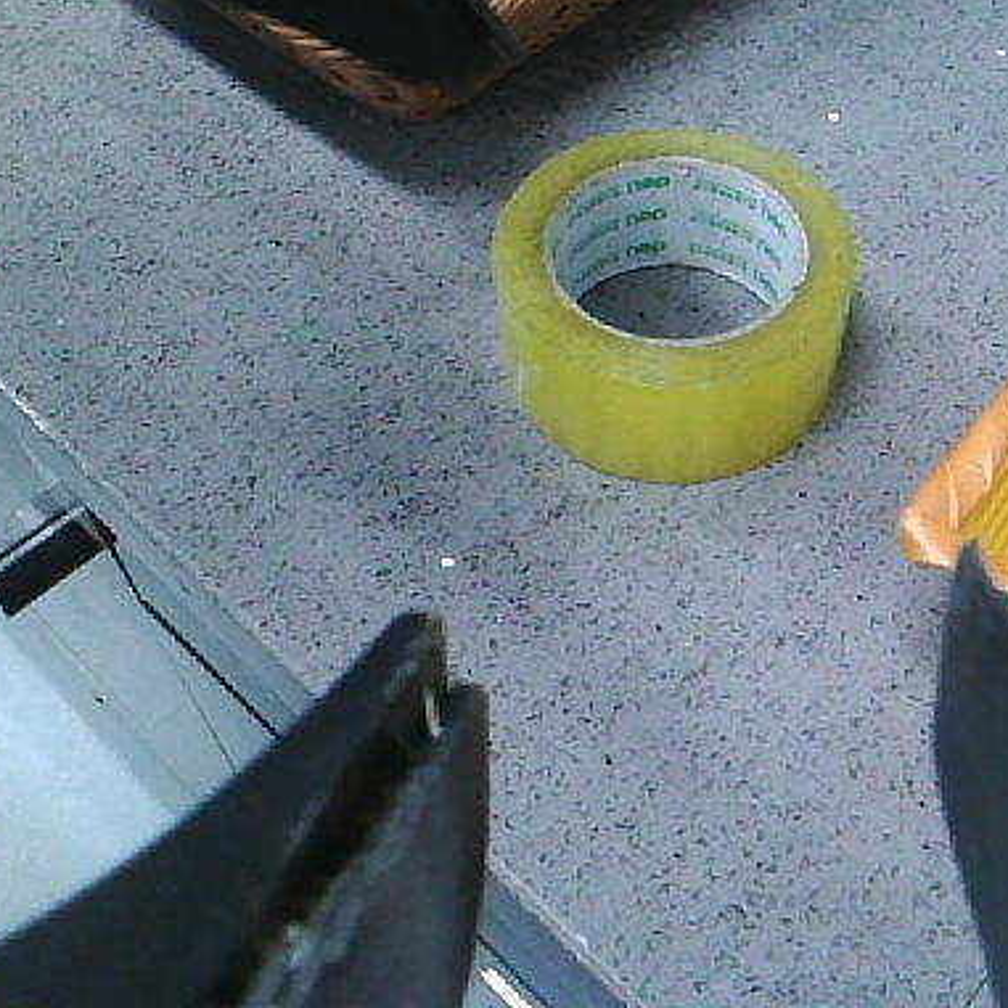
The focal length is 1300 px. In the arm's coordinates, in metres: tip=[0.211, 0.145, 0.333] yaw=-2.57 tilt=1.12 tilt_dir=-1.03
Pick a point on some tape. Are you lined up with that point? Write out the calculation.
Tape: pixel (665, 411)
Going straight down, the gripper lands: below the image
Gap right in the image ≈ -0.001 m
Gap up in the image ≈ 0.184 m
Image right, in the arm's axes = (cos(yaw), sin(yaw)) = (cos(-2.57), sin(-2.57)) = (-0.841, -0.541)
Image up, in the arm's axes = (-sin(yaw), cos(yaw)) = (0.541, -0.841)
Move = gap right × image right + gap up × image up = -0.001 × (-0.841, -0.541) + 0.184 × (0.541, -0.841) = (0.100, -0.154) m
Target = tip + move = (0.211, 0.145) + (0.100, -0.154) = (0.311, -0.009) m
Distance to move = √(0.100² + (-0.154)²) = 0.184 m
Lined up (within 0.02 m)? 0.184 ≥ 0.02, so no
